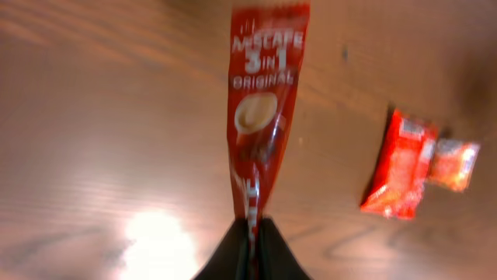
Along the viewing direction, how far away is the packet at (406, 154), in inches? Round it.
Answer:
16 in, roughly.
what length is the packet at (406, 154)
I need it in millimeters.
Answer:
Approximately 170 mm.
